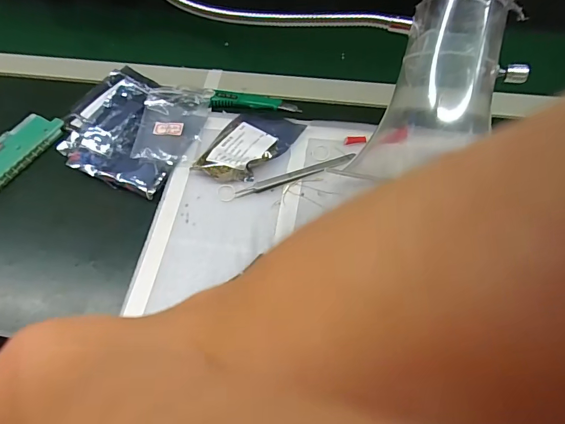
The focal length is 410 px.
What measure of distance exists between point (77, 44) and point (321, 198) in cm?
85.7

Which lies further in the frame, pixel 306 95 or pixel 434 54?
pixel 306 95

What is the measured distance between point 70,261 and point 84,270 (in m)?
0.021

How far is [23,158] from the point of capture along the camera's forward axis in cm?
50.8

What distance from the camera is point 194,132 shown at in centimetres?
50.3

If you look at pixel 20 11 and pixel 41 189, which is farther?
pixel 20 11

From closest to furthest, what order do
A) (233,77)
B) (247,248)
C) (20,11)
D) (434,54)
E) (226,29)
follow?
1. (434,54)
2. (247,248)
3. (233,77)
4. (226,29)
5. (20,11)

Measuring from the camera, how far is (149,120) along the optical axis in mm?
510

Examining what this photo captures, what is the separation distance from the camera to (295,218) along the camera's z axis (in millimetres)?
442

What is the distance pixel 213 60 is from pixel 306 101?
48.5cm

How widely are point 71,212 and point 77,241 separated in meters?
0.040

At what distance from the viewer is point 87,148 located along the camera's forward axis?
49.6 cm

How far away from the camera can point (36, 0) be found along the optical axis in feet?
3.298

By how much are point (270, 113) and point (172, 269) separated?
0.766ft

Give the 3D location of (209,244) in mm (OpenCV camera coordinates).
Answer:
(-77, 34, 435)

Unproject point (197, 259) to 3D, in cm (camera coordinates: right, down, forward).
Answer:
(-8.8, 5.0, 42.6)

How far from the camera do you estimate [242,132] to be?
0.493 meters

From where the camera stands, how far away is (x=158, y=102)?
525mm

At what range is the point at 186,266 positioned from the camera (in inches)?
16.62

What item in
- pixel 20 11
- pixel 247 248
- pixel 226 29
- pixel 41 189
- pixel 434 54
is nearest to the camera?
pixel 434 54

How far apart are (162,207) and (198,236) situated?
0.058 meters

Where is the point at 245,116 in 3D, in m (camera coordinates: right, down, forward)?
(-0.047, -0.121, 0.520)

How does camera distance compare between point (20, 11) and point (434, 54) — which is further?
point (20, 11)
